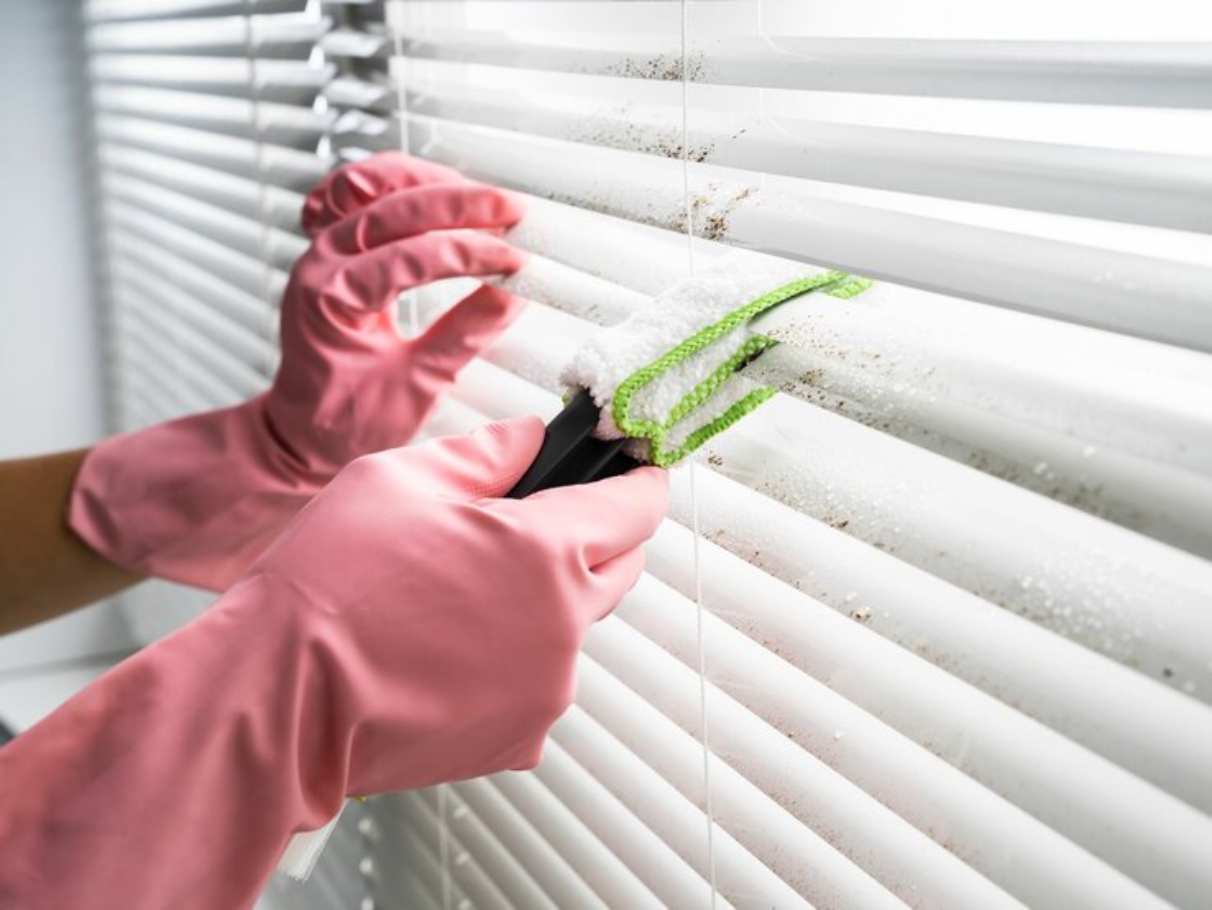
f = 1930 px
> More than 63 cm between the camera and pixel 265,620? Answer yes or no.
No.
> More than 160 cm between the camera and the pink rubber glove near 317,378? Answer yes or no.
No.
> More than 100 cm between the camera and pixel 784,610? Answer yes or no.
No.
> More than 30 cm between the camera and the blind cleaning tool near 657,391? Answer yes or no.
Yes.
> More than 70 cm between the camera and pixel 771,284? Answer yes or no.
No.
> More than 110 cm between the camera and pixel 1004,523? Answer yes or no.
No.
